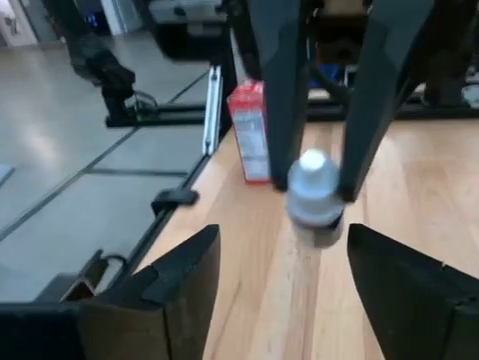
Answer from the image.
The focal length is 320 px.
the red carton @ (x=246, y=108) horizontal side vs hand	left
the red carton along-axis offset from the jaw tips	28 cm
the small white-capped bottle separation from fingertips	3 cm
